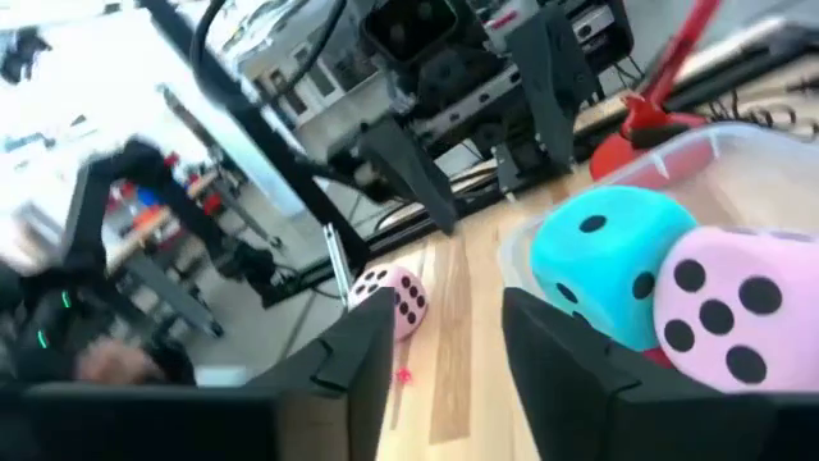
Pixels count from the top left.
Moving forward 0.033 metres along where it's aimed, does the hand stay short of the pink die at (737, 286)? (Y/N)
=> Y
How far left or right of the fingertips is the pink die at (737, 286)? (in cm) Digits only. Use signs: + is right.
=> +14
